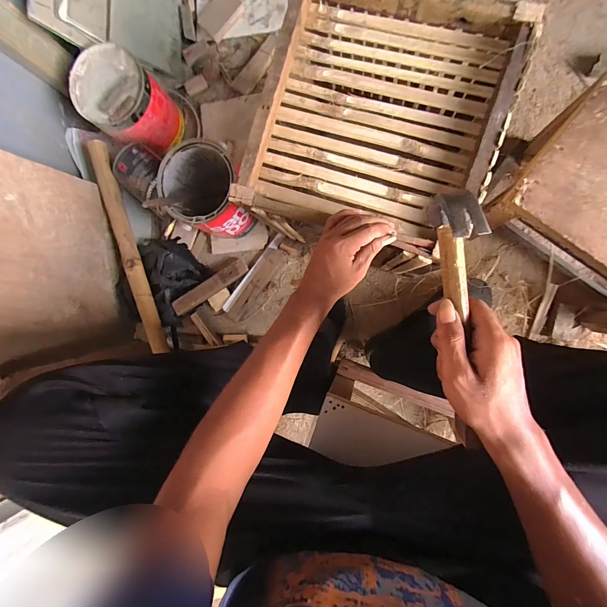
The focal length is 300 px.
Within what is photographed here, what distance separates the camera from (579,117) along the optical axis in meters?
0.394

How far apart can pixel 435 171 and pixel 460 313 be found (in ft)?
0.772

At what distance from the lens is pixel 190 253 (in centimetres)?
71.8

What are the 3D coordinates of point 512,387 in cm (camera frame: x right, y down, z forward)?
(17.7, 7.1, 25.5)

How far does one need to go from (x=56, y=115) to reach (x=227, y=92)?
1.251ft

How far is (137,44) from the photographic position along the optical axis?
0.663 meters

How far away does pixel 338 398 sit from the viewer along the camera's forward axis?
500mm

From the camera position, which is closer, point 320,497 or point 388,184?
point 320,497

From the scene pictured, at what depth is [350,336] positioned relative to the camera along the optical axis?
0.679 m

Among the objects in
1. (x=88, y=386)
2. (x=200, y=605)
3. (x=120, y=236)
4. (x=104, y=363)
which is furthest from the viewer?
(x=120, y=236)

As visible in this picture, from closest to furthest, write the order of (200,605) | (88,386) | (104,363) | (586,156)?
(200,605) < (88,386) < (104,363) < (586,156)

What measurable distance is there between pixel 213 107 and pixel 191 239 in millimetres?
316

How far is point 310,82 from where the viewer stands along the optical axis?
1.429 ft

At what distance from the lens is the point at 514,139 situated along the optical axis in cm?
59.6

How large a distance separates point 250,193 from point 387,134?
20.7 cm

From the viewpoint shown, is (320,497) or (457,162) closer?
(320,497)

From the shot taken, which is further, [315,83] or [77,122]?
[77,122]

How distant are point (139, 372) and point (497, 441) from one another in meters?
0.381

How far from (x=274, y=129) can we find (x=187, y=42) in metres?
0.499

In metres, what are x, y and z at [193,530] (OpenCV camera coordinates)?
(-0.086, 0.177, 0.236)

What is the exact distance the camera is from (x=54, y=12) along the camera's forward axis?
22.17 inches

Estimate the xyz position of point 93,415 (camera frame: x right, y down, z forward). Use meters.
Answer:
(-0.217, 0.115, 0.312)

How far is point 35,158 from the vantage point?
648 millimetres
